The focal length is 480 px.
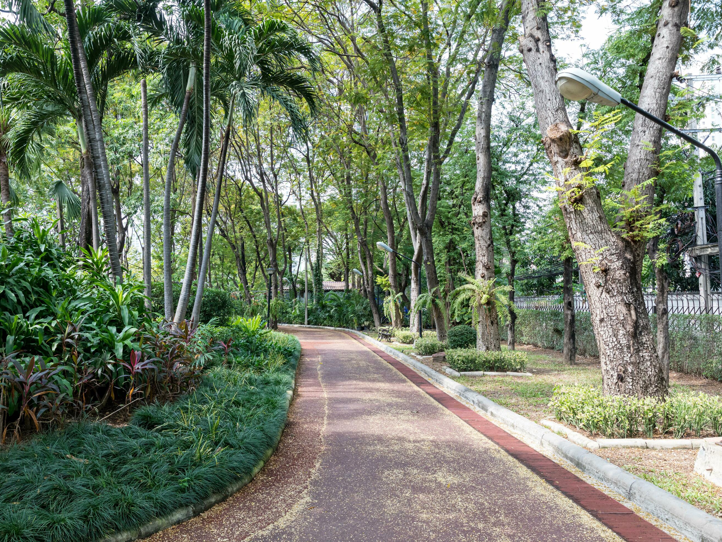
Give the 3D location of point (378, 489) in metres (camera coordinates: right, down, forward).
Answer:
(0.16, 2.01, 4.44)

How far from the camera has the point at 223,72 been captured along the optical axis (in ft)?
33.6

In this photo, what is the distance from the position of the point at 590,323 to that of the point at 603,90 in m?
11.5

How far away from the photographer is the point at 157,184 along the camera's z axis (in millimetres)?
24613

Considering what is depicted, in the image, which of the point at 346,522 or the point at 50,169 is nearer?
the point at 346,522

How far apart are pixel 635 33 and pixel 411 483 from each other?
986cm

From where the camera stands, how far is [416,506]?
408 cm

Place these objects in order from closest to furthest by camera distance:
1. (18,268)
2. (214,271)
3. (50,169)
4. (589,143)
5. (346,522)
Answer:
(346,522)
(18,268)
(589,143)
(50,169)
(214,271)

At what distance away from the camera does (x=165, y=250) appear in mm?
9840

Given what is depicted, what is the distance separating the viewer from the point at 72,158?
20967 millimetres

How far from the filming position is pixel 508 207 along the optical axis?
17710 millimetres

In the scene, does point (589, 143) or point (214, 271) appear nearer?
point (589, 143)

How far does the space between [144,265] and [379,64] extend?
720 cm

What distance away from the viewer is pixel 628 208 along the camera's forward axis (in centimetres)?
630

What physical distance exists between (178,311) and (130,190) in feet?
52.1

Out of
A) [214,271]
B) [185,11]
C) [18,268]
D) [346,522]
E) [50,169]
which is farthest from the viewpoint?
[214,271]

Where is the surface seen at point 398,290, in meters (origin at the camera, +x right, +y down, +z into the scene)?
(1.98, 1.04, 25.44)

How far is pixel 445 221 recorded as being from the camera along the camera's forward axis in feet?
71.8

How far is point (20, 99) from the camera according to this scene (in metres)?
8.51

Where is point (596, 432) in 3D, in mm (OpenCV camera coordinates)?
(2719, 1861, 5639)

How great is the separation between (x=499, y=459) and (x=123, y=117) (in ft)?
61.4

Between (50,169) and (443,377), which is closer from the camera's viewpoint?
(443,377)

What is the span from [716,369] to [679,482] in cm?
781
